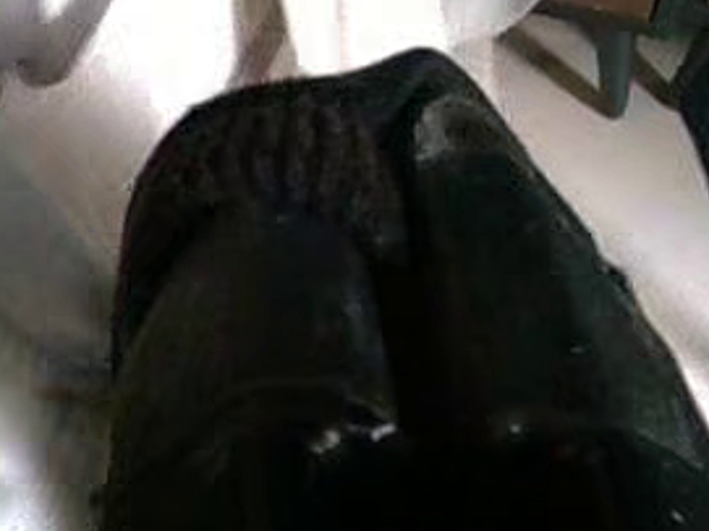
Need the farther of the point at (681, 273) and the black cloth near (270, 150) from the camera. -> My answer is the point at (681, 273).
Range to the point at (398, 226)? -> The camera is 6.8 centimetres from the point at (398, 226).
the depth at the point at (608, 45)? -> Close to 97.0 centimetres.
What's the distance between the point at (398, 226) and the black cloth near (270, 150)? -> Just about 1.0 centimetres.
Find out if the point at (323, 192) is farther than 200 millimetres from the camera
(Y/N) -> N
